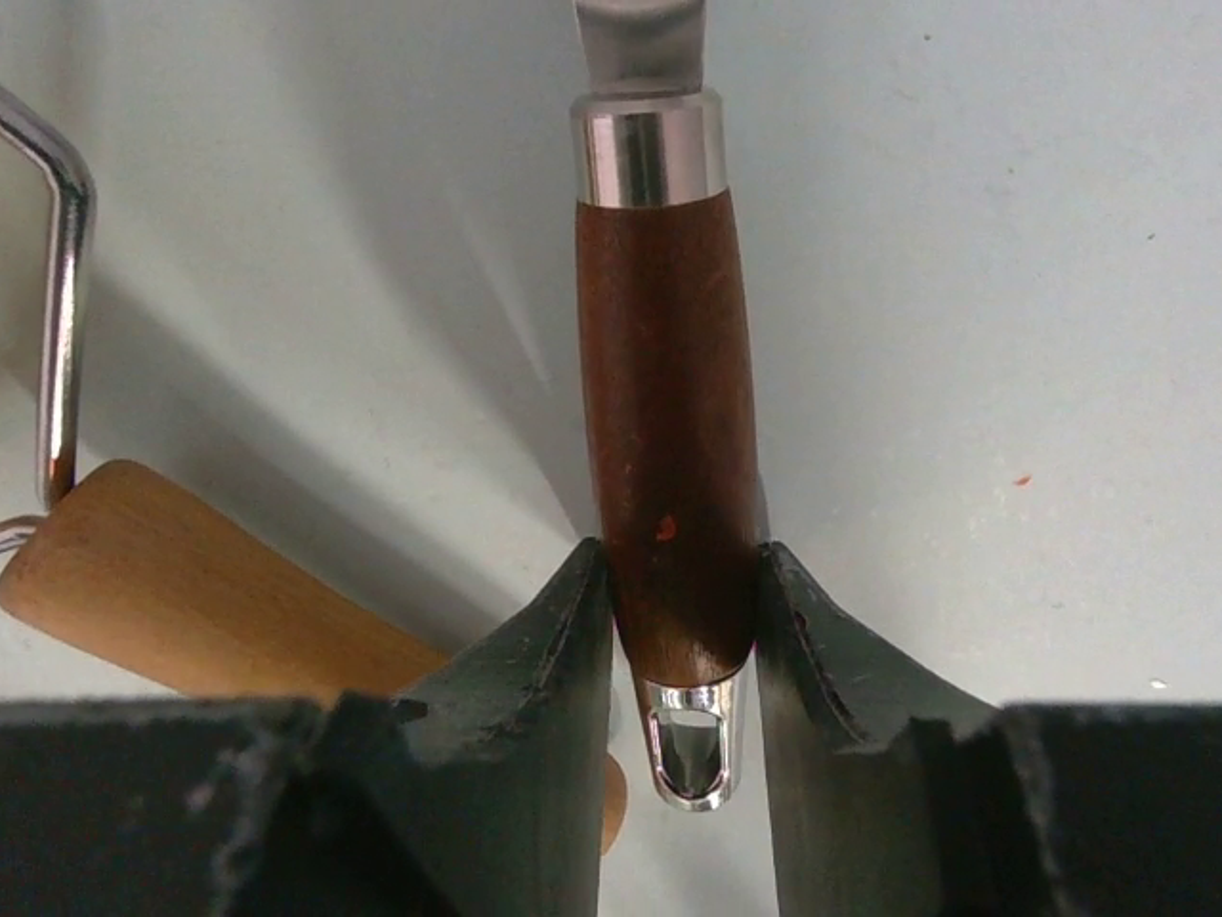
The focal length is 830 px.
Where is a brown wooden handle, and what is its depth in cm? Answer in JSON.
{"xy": [661, 276], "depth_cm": 10.5}
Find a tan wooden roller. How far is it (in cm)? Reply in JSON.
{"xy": [138, 577], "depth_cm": 12.4}
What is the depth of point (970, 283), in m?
0.125
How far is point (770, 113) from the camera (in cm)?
11.3
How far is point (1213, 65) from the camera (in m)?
0.108
